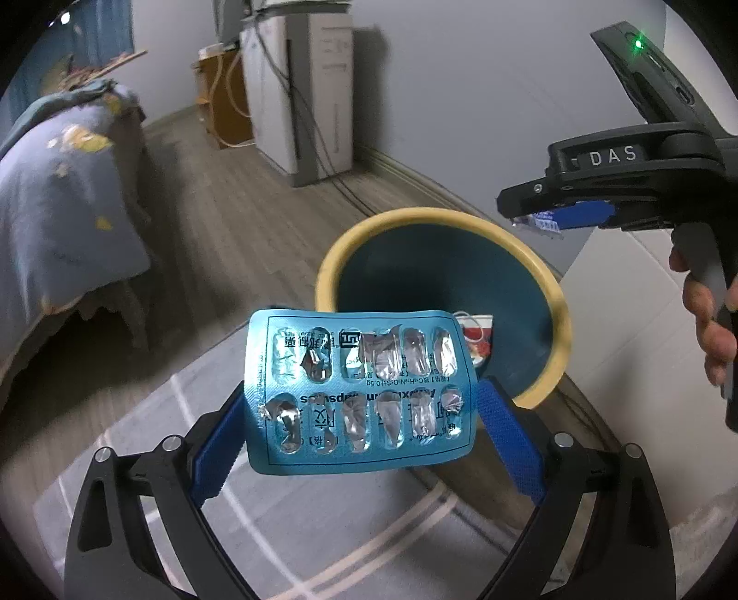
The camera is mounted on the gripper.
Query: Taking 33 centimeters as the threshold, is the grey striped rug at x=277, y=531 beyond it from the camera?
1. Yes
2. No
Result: 2.
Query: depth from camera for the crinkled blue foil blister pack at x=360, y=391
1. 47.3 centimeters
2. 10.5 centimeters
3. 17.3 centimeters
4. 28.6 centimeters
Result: 2.
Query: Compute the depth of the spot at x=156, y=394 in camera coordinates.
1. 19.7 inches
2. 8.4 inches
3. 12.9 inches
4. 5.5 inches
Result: 2.
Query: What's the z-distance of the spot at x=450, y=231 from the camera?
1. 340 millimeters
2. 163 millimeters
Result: 1.
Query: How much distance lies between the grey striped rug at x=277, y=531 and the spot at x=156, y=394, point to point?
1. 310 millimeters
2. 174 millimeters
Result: 2.
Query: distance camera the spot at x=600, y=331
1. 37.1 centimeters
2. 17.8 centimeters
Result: 1.
